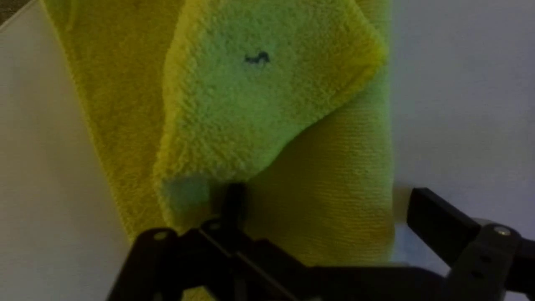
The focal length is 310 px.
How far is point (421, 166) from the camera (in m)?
0.157
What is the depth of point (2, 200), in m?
0.184
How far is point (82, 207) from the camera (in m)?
0.180
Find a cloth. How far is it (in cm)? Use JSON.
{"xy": [231, 87], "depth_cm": 12.2}
